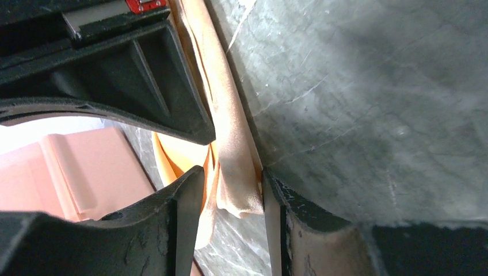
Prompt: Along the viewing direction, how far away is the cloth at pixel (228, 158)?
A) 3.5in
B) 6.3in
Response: B) 6.3in

